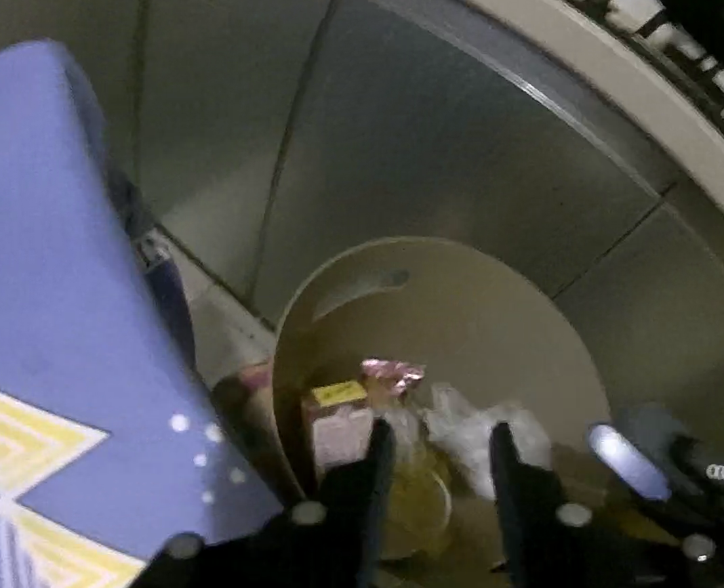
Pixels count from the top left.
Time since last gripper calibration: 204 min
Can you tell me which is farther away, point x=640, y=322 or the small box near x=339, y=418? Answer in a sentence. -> Point x=640, y=322 is further away.
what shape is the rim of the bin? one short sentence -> The bin's rim is round.
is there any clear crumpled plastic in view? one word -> Yes
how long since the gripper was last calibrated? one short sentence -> The gripper was last calibrated 204 min ago.
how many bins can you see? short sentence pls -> There is one bin in view.
